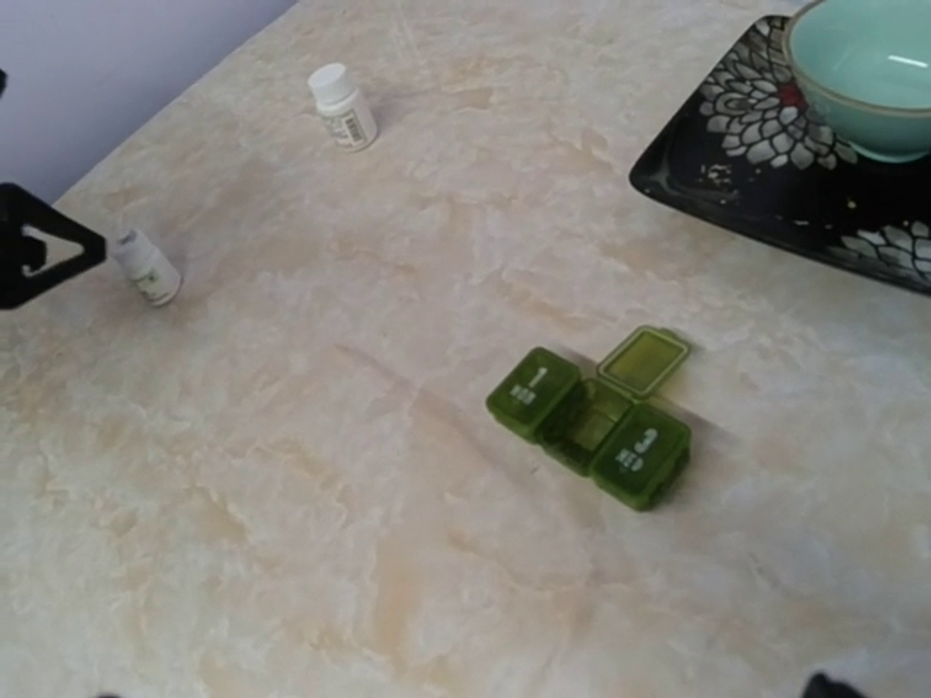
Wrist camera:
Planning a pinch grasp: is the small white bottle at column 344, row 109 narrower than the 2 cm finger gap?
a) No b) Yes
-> a
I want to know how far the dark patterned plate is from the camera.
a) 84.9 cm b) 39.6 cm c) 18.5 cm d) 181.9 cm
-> b
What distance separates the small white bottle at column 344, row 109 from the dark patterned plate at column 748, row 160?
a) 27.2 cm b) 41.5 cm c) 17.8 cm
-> a
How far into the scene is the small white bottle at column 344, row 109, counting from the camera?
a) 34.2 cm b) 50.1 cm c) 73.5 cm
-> b
